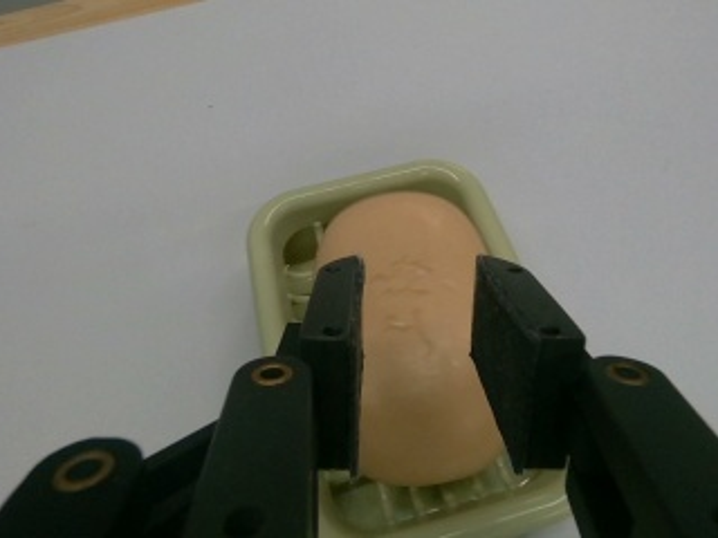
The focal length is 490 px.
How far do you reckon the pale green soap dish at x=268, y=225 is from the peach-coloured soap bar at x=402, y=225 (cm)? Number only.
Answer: 4.7
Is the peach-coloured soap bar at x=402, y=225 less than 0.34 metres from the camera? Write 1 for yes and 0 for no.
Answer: 1
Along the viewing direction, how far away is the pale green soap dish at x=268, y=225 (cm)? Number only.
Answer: 17.0
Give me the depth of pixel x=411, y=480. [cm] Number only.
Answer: 13.3
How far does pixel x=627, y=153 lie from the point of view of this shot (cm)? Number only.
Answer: 21.3
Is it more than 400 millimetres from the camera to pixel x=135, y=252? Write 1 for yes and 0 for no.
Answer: 0
